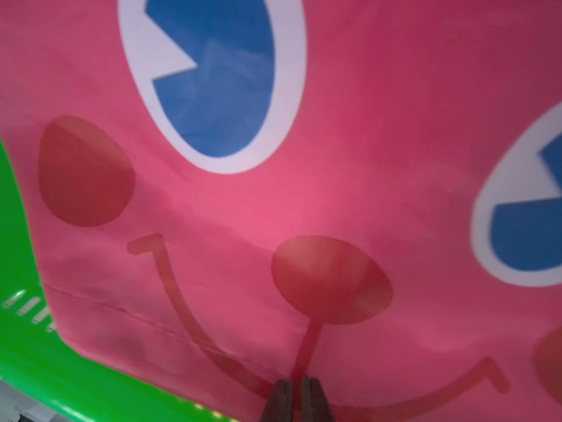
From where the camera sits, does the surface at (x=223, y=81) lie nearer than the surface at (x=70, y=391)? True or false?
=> true
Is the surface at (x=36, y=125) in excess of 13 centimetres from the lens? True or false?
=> false
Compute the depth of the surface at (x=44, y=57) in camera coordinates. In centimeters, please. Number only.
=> 7.4
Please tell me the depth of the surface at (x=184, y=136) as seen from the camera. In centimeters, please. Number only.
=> 7.3
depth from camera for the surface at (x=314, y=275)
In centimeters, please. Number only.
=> 7.6
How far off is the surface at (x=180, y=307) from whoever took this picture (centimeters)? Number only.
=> 8.8
